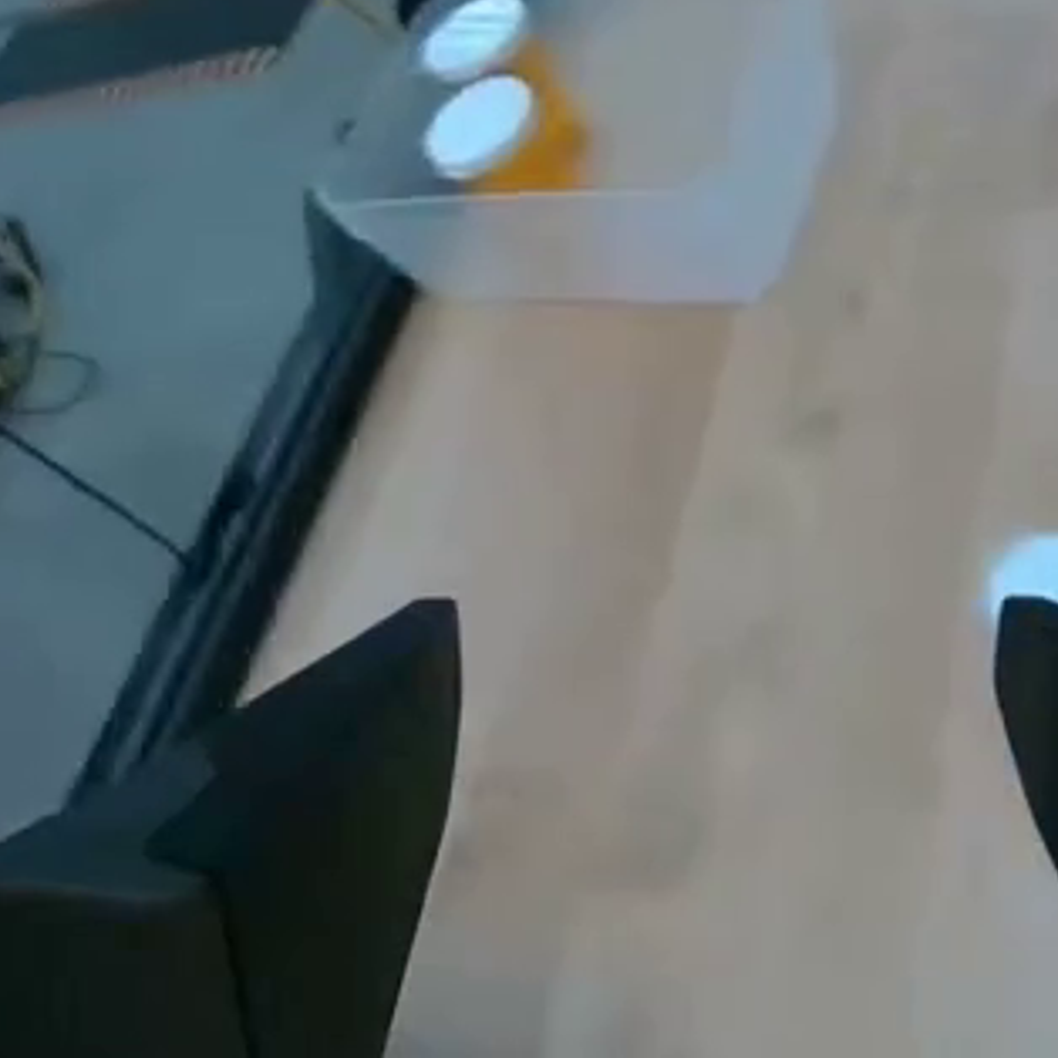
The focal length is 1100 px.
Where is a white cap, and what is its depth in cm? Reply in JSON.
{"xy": [480, 129], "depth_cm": 39.8}
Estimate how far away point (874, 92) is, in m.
0.421
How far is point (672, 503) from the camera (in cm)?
35.9
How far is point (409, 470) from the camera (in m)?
0.419
